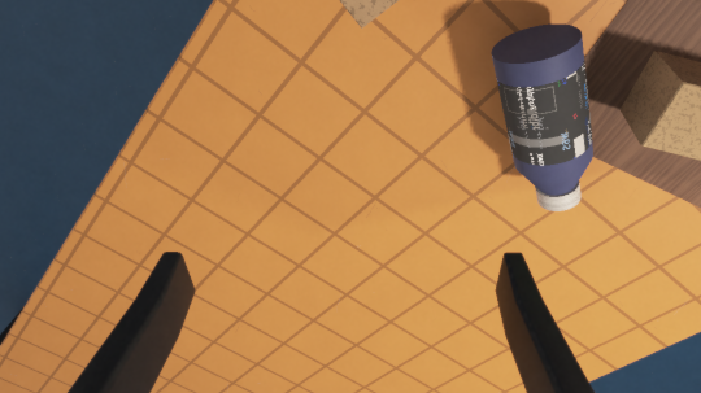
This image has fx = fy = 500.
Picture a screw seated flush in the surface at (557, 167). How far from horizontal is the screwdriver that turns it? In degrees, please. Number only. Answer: 89
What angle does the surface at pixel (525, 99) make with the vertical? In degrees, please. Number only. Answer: 61
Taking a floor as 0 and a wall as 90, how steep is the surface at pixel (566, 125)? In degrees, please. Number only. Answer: 19
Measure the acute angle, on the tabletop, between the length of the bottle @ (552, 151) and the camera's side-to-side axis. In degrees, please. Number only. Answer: 70
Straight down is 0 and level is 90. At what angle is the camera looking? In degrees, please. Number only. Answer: 39
